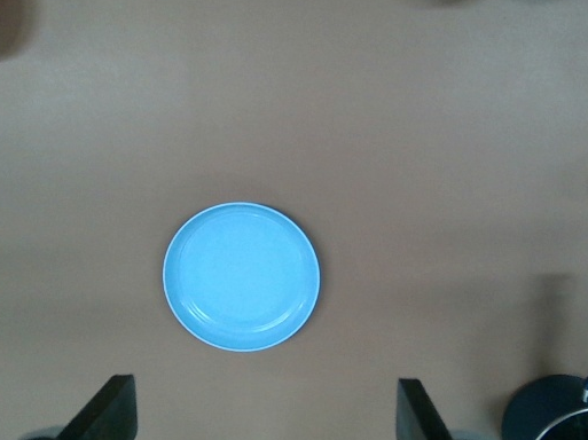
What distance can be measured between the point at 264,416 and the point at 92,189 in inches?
15.20

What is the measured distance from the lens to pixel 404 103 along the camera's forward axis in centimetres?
53.9

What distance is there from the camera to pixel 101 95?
0.548 m

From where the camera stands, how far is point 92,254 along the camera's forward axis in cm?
58.4

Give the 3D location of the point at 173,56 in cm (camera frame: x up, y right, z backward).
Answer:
(19.7, -14.5, -53.7)

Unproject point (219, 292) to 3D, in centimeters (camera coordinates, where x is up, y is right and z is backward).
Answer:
(-9.5, -9.7, -58.0)

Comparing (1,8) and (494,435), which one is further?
(494,435)

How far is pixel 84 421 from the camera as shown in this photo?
0.119m

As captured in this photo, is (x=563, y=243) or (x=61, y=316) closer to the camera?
(x=563, y=243)

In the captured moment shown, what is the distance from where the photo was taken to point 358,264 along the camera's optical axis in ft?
1.892

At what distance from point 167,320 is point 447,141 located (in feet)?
1.415

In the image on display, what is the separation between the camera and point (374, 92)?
538 mm

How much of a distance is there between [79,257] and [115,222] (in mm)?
69

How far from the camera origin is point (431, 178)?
0.554 meters

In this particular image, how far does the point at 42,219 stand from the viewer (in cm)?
57.7

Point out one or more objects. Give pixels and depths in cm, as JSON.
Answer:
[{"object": "blue plate", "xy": [242, 276], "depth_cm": 57.6}]

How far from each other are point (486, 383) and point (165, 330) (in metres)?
0.446

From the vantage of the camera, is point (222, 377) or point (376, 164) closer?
point (376, 164)
